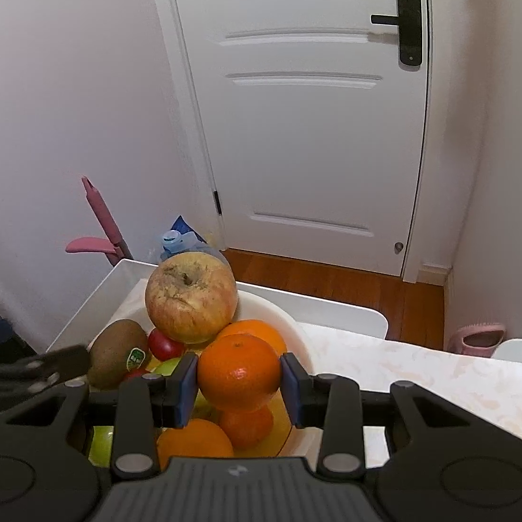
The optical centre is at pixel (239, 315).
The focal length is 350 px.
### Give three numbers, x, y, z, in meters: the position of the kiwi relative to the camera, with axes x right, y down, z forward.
-0.092, 0.055, 0.266

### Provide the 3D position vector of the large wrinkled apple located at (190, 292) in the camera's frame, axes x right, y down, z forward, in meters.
-0.032, 0.010, 0.249

